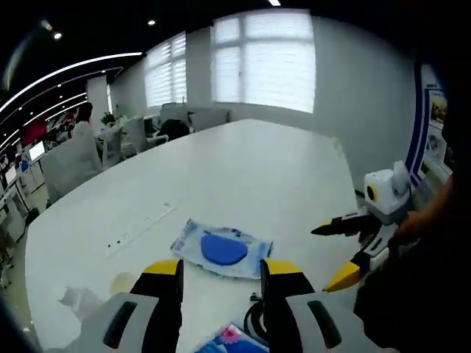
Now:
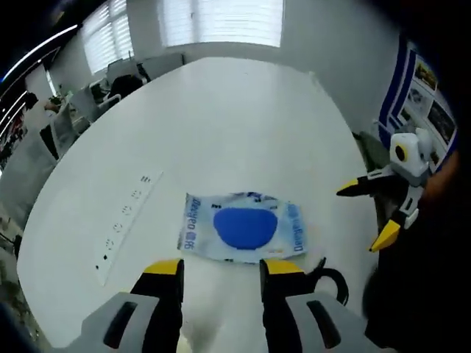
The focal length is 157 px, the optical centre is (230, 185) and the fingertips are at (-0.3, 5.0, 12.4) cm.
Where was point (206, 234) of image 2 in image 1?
[192, 246]
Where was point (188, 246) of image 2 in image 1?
[177, 249]
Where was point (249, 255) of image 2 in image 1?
[216, 267]
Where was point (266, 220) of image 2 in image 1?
[239, 249]
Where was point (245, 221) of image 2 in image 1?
[223, 246]
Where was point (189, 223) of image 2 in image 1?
[183, 236]
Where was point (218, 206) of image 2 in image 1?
[208, 232]
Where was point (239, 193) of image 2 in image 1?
[226, 227]
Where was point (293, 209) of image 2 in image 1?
[263, 246]
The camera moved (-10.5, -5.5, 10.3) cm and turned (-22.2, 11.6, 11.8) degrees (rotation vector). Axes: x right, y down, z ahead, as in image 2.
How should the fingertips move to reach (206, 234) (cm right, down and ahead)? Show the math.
In image 1: (192, 246)
Lens distortion: too large to triangulate
Depth ~ 26.3 cm
Right of the camera ~ -4.2 cm
Down from the camera ~ 8.5 cm
Offset = (right, down, depth) - fingertips = (-4.2, 8.5, 26.3) - (-0.3, 5.0, 12.4) = (-3.9, 3.5, 13.9) cm
Is that point where the fingertips would close? no
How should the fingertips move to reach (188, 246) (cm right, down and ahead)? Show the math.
In image 1: (177, 249)
Lens distortion: too large to triangulate
Depth ~ 25.2 cm
Right of the camera ~ -7.3 cm
Down from the camera ~ 10.7 cm
Offset = (right, down, depth) - fingertips = (-7.3, 10.7, 25.2) - (-0.3, 5.0, 12.4) = (-7.0, 5.7, 12.8) cm
Is that point where the fingertips would close? no
